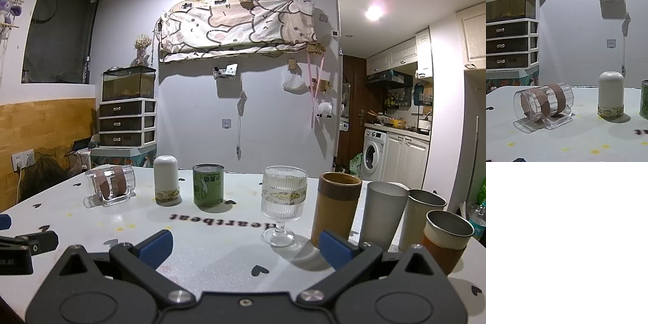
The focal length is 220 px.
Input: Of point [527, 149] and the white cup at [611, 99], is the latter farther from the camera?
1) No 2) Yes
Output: 2
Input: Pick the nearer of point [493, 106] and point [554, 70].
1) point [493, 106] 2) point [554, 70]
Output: 1
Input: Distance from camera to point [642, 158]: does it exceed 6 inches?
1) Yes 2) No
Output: 1
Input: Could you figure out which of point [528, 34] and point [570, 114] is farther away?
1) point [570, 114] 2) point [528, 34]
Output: 2
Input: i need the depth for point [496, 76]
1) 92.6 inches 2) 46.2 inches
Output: 2
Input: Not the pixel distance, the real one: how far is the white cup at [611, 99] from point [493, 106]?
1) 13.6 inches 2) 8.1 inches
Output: 1
